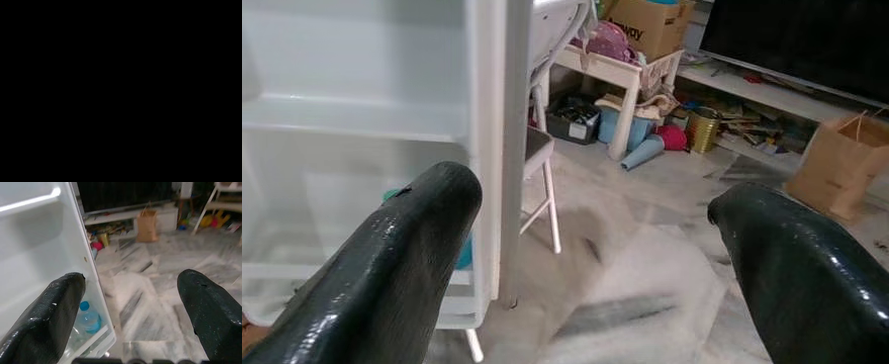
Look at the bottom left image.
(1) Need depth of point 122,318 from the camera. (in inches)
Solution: Around 40.6 in.
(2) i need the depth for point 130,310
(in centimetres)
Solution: I'd say 108.2 cm.
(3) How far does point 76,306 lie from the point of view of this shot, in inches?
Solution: The depth is 3.3 in.
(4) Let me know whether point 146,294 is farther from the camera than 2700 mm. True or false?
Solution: false
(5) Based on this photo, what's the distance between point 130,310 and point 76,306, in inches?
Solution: Straight line: 40.6 in.
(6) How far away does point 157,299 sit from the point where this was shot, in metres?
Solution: It's about 1.132 m away.
